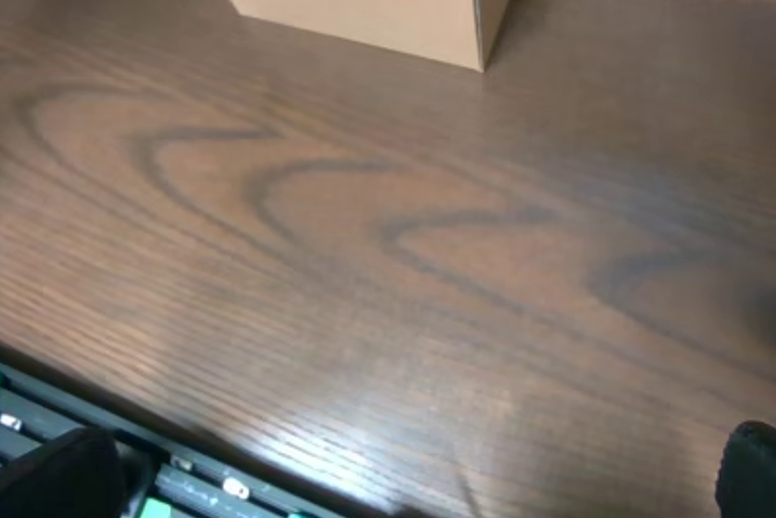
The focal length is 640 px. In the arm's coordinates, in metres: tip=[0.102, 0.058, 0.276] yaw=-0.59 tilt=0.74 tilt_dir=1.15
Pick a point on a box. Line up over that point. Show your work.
Box: at (422, 14)
Going straight down, the gripper lands at: (489, 445)
Gap right in the image ≈ -0.032 m
Gap up in the image ≈ 0.251 m
Image right, in the arm's axes = (cos(yaw), sin(yaw)) = (cos(-0.59), sin(-0.59)) = (0.831, -0.556)
Image up, in the arm's axes = (-sin(yaw), cos(yaw)) = (0.556, 0.831)
Move = gap right · image right + gap up · image up = -0.032 · (0.831, -0.556) + 0.251 · (0.556, 0.831) = (0.113, 0.226) m
New position = tip + move = (0.102, 0.058) + (0.113, 0.226) = (0.215, 0.284) m
Distance to move = √(0.113² + 0.226²) = 0.253 m
Lined up to begin with (within 0.02 m)? 0.253 ≥ 0.02, so no
